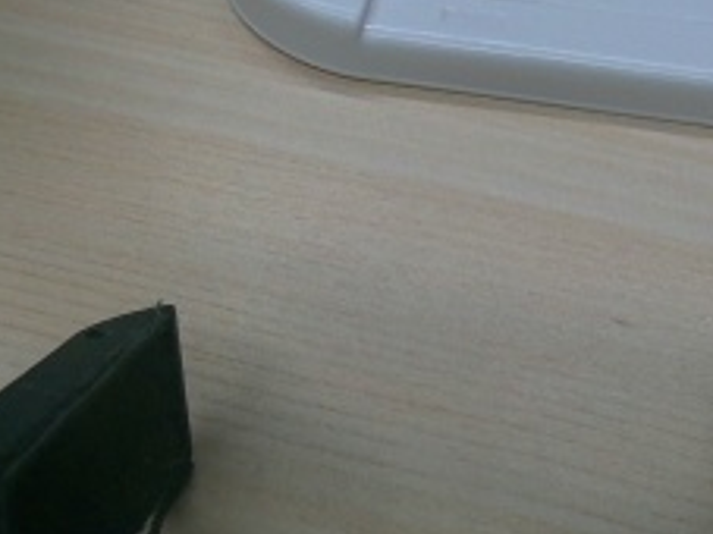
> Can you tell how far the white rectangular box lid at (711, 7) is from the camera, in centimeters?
12.9
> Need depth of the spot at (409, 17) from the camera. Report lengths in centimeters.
12.9
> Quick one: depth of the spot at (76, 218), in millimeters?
126
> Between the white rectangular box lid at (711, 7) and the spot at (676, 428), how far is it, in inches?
3.4
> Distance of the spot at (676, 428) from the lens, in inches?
3.8
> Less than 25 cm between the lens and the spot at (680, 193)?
yes
